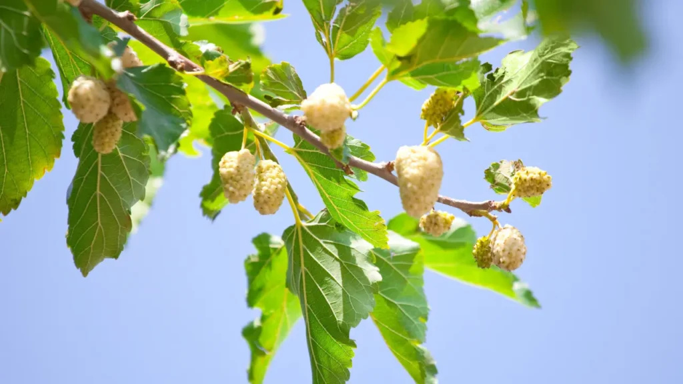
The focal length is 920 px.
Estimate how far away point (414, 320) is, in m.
0.418
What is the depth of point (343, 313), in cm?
36.2
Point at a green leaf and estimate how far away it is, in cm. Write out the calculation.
Pixel: (331, 291)
Edge pixels: (323, 211), (337, 383)
Size in pixels = √((337 - 323)² + (383 - 211)²) = 173 px
Actual size ≈ 6.8 cm
Distance from the camera = focal length × actual size / size in pixels = 920 × 6.8 / 173 = 36.2 cm
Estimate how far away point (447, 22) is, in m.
0.274
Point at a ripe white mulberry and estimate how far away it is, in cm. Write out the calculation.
Pixel: (419, 179)
Edge pixels: (417, 145), (419, 216)
Size in pixels = √((419 - 417)² + (216 - 145)²) = 71 px
Actual size ≈ 2.1 cm
Distance from the camera = focal length × actual size / size in pixels = 920 × 2.1 / 71 = 27.2 cm
